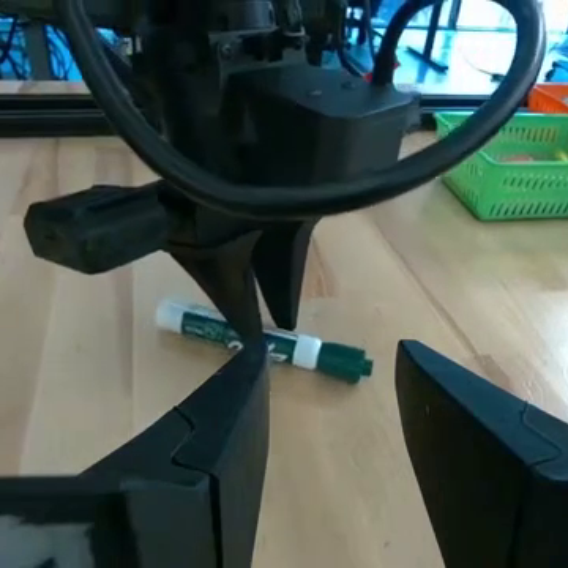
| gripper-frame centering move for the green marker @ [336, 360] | 1.1 cm to the right / 7.7 cm down |
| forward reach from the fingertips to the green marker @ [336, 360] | 13.8 cm |
